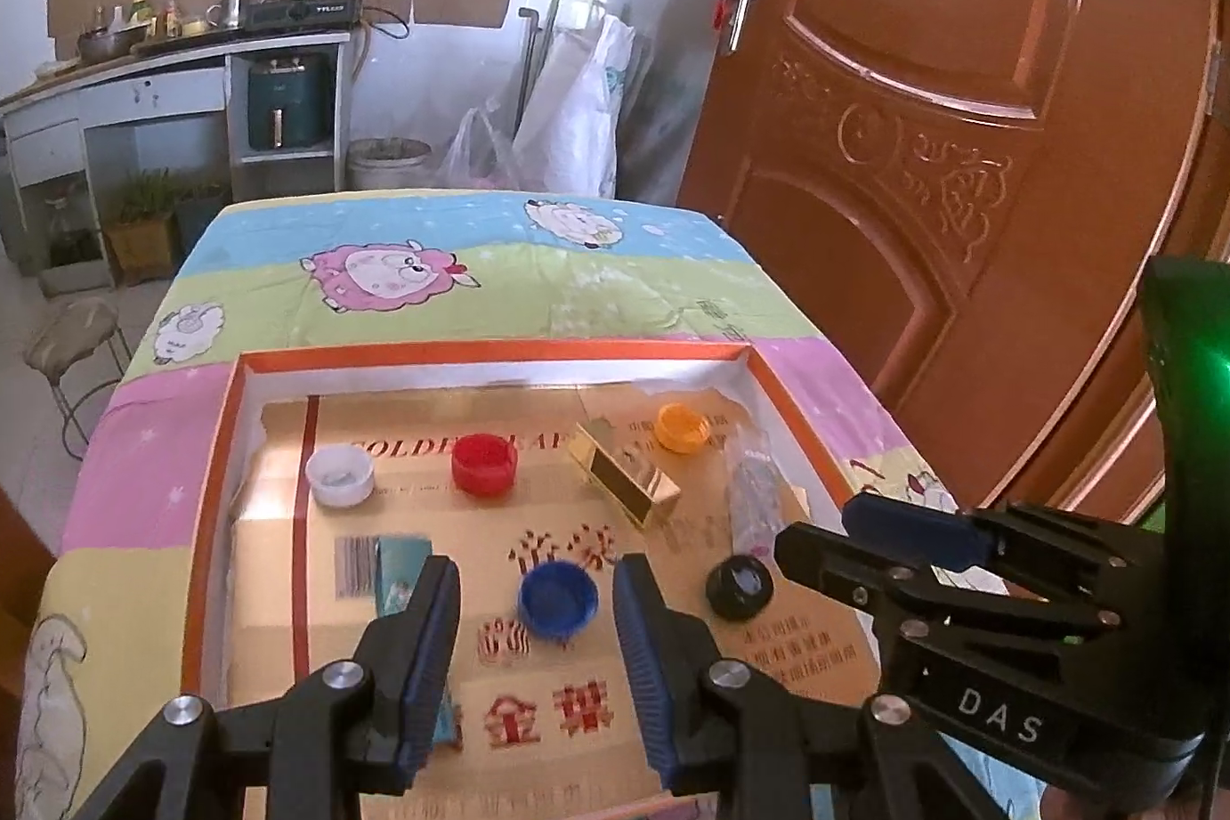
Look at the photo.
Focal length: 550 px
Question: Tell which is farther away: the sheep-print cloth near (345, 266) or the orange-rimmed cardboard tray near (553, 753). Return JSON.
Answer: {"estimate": "sheep-print cloth"}

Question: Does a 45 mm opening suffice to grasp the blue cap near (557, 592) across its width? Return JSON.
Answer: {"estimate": true}

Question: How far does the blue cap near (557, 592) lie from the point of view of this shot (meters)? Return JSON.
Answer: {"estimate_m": 0.202}

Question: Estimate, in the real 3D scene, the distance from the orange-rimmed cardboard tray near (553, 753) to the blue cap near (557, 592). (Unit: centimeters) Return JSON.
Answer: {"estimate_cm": 6.2}

